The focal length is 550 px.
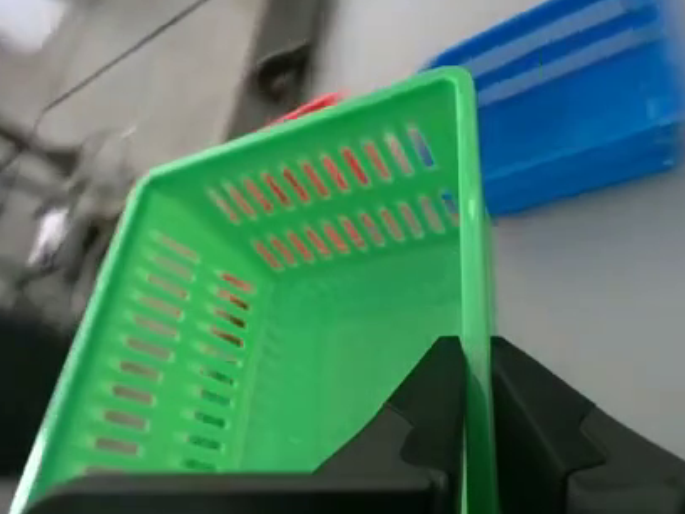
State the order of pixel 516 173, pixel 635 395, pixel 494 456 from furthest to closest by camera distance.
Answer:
pixel 516 173
pixel 635 395
pixel 494 456

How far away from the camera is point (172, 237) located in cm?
19.1

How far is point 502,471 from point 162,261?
0.138 m

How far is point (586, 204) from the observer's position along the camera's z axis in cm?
30.4

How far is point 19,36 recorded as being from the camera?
4.481 m

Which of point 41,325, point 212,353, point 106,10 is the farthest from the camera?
point 106,10

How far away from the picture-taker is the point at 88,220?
9.597 feet

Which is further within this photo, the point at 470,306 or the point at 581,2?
the point at 581,2

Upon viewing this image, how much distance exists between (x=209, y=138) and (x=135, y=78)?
1329mm

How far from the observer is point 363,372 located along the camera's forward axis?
0.178m

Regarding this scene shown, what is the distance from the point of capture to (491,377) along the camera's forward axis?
0.087 metres

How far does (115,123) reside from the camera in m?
3.546

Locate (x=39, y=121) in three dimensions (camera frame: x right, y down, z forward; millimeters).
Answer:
(-2261, -1019, 4478)

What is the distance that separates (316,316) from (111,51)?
4.516m

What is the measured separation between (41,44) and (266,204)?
17.353 feet

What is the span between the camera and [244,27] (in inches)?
111.01

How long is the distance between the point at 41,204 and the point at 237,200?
347.6 centimetres

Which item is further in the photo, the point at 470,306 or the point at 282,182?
the point at 282,182

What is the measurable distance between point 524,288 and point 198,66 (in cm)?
301.0

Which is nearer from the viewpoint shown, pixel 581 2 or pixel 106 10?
pixel 581 2

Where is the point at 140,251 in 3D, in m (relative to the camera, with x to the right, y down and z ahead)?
(-0.063, -0.002, 0.182)

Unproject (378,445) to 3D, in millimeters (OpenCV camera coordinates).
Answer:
(4, 22, 63)

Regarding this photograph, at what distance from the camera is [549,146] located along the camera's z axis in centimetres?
33.5
